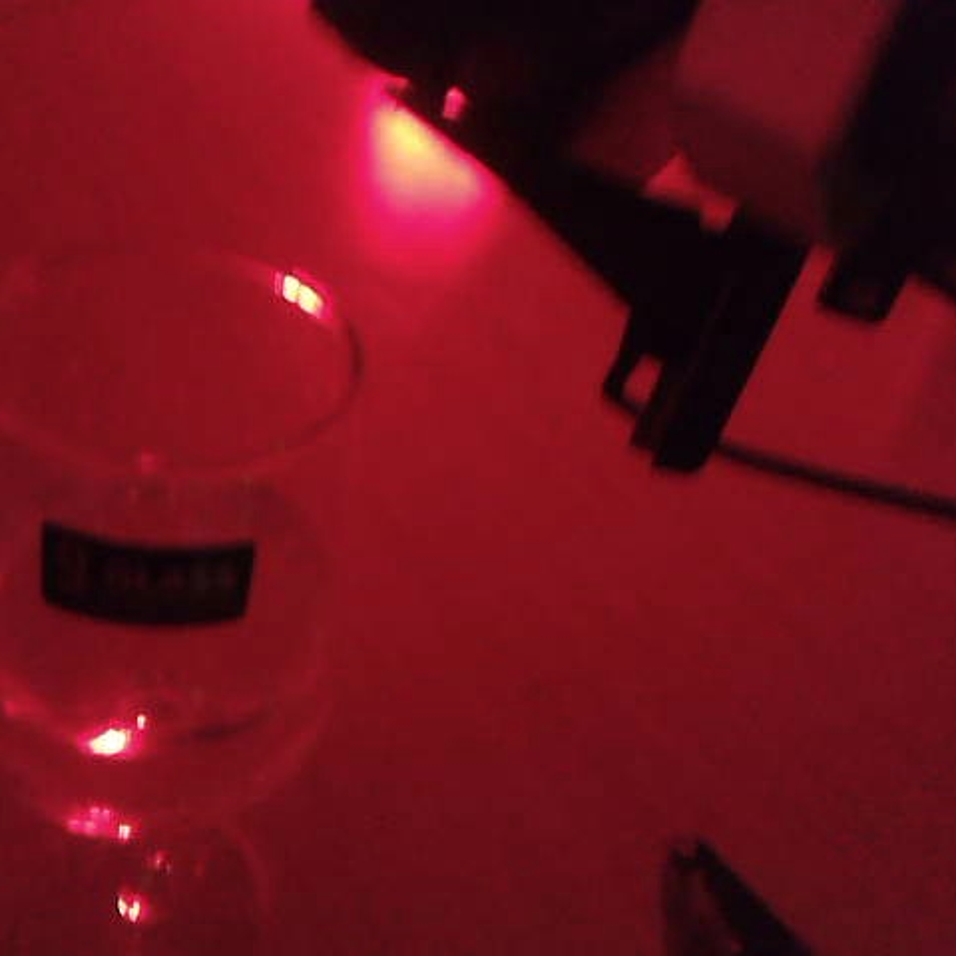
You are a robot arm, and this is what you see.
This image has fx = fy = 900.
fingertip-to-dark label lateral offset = Left 0.025 metres
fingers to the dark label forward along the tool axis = 0.037 metres
